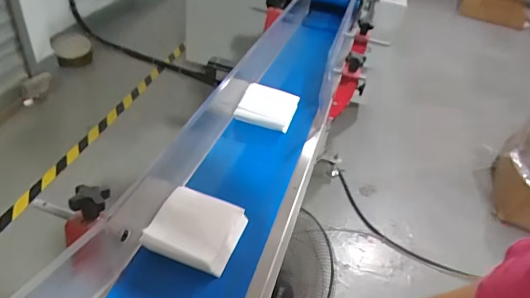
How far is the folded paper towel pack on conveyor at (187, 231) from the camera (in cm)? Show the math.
Edge pixels: (156, 213), (236, 245)
Physical span: about 11.6 cm
Span in pixels = sqrt((236 - 156)^2 + (245 - 213)^2) = 86 px
Focal length: about 400 px
Depth = focal length * physical span / span in pixels = 400 * 11.6 / 86 = 54.0 cm
